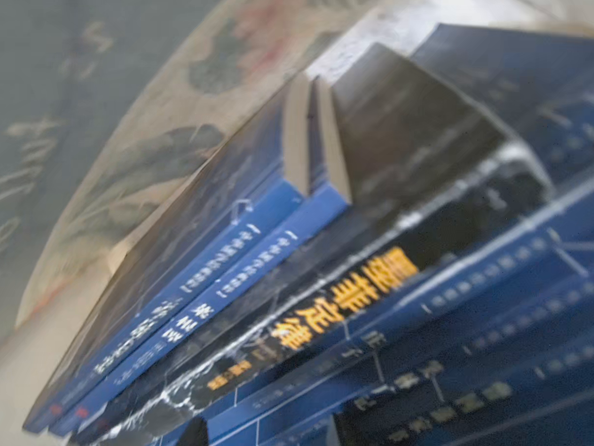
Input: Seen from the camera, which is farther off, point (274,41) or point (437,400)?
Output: point (274,41)
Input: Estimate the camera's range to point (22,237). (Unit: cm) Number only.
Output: 12.7
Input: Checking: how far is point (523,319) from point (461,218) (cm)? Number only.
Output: 3.2
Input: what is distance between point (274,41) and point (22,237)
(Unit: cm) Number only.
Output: 13.0
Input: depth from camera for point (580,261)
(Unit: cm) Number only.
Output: 7.5
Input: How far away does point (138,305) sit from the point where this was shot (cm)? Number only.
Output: 9.8
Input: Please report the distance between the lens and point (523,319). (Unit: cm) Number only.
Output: 7.9
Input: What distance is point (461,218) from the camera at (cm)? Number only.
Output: 6.6
